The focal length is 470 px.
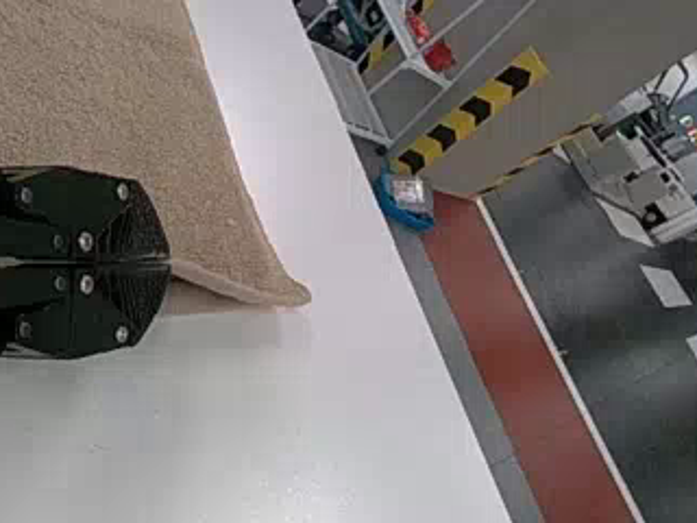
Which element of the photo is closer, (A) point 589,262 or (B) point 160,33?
(B) point 160,33

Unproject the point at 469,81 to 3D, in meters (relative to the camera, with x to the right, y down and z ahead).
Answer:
(0.518, -0.774, 2.051)

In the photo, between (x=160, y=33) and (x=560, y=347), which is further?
(x=560, y=347)

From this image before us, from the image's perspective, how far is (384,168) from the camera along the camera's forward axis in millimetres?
2209

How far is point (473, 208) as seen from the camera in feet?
9.79

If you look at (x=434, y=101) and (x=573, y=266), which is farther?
(x=573, y=266)

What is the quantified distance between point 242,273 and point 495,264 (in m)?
2.66

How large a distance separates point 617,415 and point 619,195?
4963mm

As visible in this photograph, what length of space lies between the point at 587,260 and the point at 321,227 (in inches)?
173.60

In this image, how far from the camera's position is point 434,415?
33.4cm

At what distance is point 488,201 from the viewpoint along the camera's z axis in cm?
324.6

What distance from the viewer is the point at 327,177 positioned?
1.278ft

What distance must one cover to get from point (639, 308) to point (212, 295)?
527.1 centimetres

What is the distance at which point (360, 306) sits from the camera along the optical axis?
33.8 centimetres

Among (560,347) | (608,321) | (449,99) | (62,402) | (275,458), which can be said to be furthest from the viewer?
(608,321)

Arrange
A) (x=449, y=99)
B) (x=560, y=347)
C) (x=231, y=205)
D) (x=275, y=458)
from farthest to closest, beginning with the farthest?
(x=560, y=347), (x=449, y=99), (x=231, y=205), (x=275, y=458)

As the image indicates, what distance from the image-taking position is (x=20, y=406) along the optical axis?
0.17 metres

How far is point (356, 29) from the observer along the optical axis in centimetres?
249.7

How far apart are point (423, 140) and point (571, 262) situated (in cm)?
227.8

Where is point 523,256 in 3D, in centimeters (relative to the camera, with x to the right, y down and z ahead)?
(116.2, -3.6, 319.4)

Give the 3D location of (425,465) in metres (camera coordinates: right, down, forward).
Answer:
(0.049, 0.130, 0.305)

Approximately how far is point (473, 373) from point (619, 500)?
1.14 metres

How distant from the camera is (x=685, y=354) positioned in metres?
4.99
